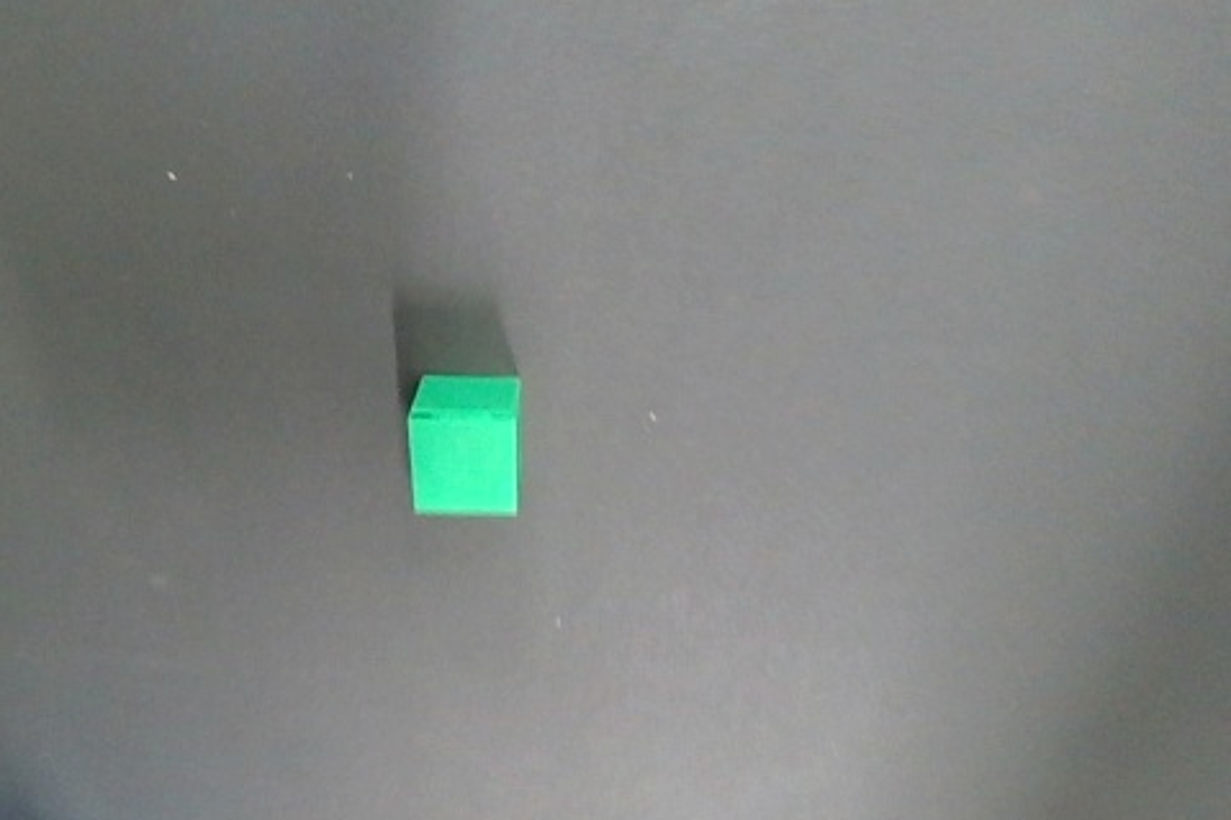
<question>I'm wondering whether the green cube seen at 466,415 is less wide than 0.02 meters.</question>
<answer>No</answer>
